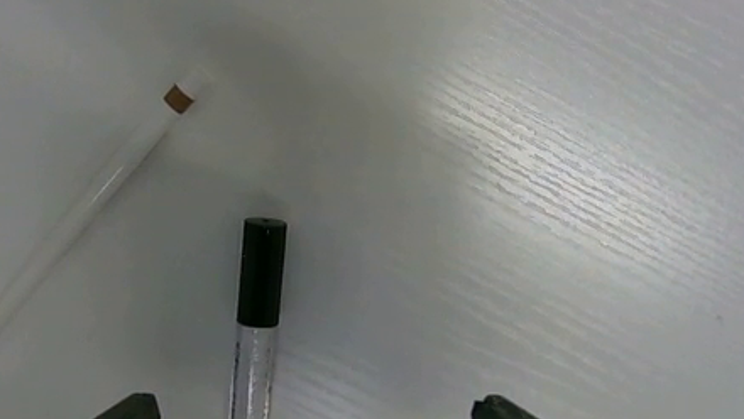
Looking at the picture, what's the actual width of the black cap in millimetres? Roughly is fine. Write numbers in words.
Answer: thirteen millimetres
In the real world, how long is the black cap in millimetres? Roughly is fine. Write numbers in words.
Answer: thirty-five millimetres
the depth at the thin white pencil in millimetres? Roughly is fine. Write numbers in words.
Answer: two hundred seven millimetres
